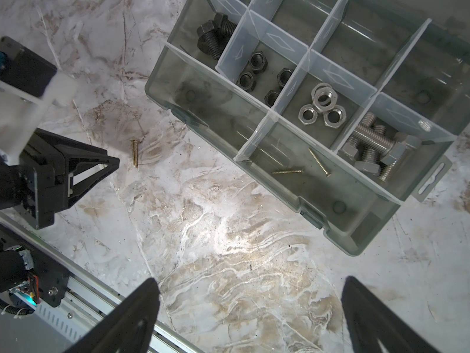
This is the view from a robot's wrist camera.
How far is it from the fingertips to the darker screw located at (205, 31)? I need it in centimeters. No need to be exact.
24 centimeters

